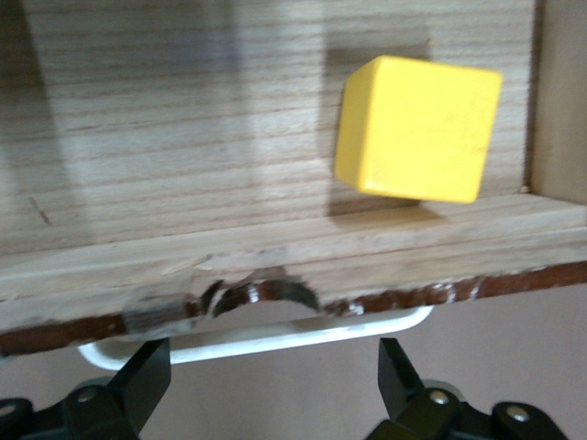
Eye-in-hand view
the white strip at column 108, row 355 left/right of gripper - left
